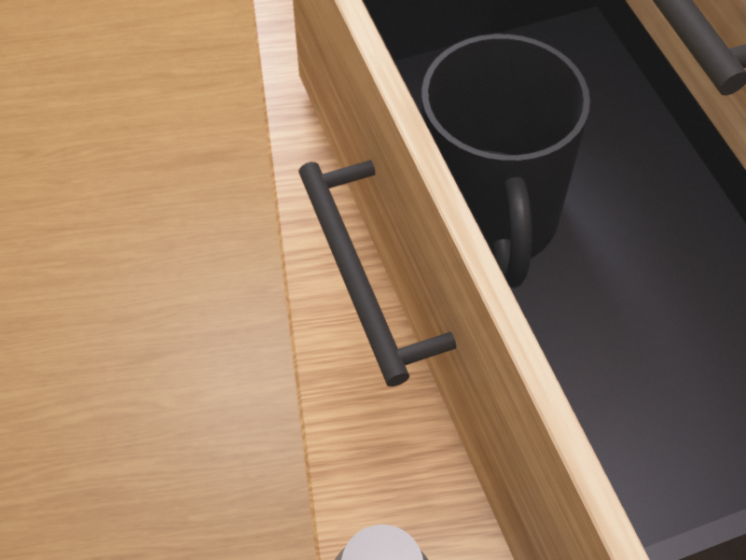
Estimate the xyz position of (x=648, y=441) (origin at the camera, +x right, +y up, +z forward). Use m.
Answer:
(0.134, -0.079, 0.498)

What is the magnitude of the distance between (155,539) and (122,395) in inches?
8.73

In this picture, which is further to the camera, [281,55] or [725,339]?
[281,55]

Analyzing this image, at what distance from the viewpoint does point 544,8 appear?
64.1cm

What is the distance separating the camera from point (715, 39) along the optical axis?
350 millimetres

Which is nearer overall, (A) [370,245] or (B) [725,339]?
(B) [725,339]

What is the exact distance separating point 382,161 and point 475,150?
0.143ft

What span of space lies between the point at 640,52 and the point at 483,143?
0.123 meters

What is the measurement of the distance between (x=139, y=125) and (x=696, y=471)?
4.589 ft

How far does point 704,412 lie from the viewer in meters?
0.507

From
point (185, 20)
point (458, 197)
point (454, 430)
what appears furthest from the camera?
point (185, 20)

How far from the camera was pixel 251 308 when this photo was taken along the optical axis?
153.8cm

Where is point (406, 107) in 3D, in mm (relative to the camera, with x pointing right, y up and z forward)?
(14, 74, 442)

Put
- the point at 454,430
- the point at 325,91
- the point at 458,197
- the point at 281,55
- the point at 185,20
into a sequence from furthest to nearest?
the point at 185,20, the point at 281,55, the point at 325,91, the point at 454,430, the point at 458,197

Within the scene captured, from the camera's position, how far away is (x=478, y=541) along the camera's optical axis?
0.484 m

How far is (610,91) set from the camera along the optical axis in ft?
2.029

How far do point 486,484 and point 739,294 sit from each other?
0.179 m

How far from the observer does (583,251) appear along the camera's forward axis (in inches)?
21.93

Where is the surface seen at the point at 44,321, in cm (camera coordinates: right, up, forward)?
(-49.1, -6.2, 152.5)

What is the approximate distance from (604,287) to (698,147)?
11.2 centimetres

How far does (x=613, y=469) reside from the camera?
49.1 cm

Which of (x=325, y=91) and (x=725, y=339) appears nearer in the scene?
(x=725, y=339)

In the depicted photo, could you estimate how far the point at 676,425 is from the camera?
50.3 centimetres
